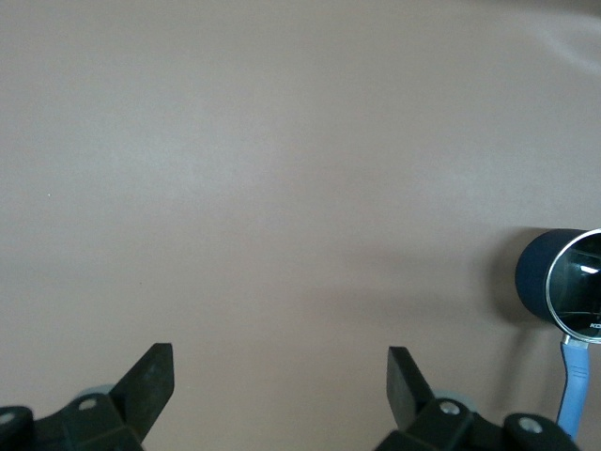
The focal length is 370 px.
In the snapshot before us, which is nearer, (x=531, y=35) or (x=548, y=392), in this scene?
(x=531, y=35)

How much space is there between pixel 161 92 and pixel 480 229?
1.873 feet

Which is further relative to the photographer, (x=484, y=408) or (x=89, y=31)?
(x=484, y=408)

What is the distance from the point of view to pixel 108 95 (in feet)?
1.91

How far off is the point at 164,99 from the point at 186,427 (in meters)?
0.56

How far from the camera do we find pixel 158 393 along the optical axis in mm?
137

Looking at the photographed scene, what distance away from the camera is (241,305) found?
24.05 inches

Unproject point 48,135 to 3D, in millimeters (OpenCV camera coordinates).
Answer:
(-415, -152, 586)

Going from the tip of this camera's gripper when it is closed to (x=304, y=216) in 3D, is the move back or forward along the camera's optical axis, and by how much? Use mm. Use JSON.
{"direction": "forward", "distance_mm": 436}

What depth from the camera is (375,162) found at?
0.60 m

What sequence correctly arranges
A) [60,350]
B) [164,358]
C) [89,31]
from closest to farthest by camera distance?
[164,358], [89,31], [60,350]

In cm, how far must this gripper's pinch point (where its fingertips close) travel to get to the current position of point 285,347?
47.3

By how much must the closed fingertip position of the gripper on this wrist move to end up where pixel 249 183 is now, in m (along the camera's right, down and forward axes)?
(-0.078, -0.137, 0.432)

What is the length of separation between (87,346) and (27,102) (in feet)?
1.35

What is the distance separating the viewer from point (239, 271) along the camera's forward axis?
60.6 centimetres

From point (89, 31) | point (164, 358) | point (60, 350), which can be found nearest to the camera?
point (164, 358)

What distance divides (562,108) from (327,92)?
38.8cm

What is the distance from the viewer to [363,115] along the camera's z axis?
59.1 cm

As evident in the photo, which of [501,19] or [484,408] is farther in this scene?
[484,408]

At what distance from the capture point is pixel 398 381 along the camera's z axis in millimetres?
134

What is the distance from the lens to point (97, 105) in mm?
584

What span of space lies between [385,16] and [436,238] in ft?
1.21

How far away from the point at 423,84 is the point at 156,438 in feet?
2.46

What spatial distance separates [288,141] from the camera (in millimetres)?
592

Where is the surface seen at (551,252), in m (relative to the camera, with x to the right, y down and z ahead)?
(0.366, 0.034, 0.532)

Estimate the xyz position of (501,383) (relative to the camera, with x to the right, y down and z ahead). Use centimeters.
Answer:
(34.4, 26.8, 62.6)

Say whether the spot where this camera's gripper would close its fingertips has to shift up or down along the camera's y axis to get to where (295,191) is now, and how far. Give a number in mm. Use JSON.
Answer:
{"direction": "up", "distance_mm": 125}
